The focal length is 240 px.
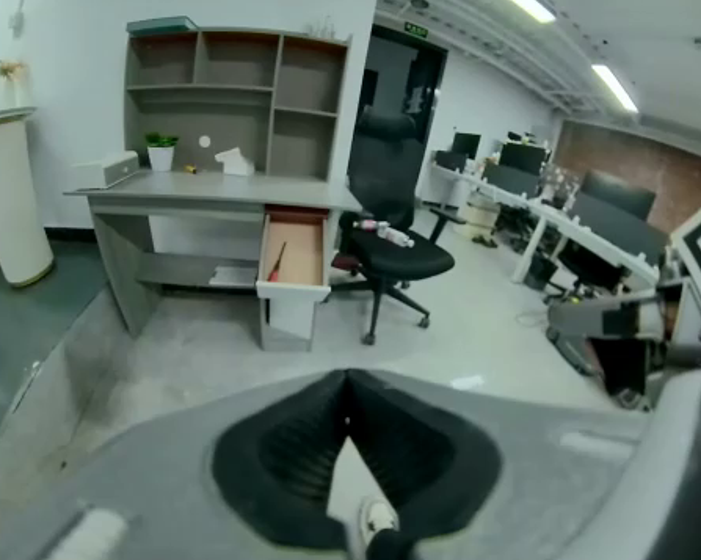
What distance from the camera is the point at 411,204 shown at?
4.824 ft

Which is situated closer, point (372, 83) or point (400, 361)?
point (400, 361)

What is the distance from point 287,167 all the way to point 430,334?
49.13 inches

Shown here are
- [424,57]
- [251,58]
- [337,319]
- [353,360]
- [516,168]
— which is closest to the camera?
[251,58]

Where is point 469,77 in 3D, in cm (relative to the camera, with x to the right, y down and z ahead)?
(215.9, -345.2, 303.2)

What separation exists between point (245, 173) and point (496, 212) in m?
3.27

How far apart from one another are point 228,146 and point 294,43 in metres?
0.54

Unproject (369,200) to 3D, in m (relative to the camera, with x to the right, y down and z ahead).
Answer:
(0.120, -0.492, 1.402)

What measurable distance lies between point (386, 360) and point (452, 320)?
637mm

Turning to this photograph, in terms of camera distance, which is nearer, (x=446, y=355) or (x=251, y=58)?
(x=251, y=58)

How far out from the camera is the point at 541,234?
1935 mm

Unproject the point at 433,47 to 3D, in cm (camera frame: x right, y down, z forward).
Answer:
(145.6, -377.2, 273.3)

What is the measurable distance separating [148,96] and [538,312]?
306.4 centimetres

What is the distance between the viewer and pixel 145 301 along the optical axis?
1.00 m

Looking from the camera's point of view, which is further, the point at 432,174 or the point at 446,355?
the point at 432,174

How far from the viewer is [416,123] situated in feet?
12.01

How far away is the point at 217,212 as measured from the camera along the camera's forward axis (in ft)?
2.24

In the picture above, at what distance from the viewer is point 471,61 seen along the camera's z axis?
287.4 centimetres

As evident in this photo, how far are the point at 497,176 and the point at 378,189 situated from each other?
6.518 ft

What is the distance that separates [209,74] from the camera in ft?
2.26

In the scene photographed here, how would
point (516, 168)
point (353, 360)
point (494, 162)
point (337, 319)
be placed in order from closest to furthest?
point (353, 360) → point (337, 319) → point (516, 168) → point (494, 162)

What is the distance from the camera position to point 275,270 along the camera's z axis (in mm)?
705

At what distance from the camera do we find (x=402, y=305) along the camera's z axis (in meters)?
1.63
